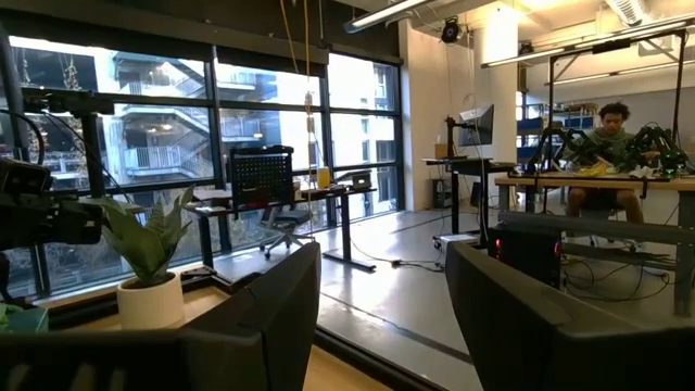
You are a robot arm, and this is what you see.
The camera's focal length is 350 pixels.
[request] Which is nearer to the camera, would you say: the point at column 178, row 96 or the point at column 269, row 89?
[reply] the point at column 178, row 96
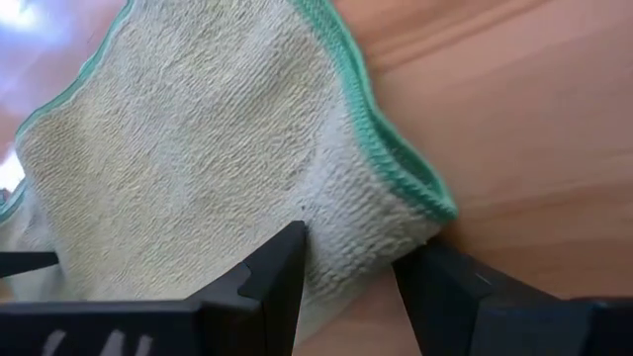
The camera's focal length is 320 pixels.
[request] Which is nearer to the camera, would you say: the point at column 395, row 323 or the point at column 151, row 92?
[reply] the point at column 395, row 323
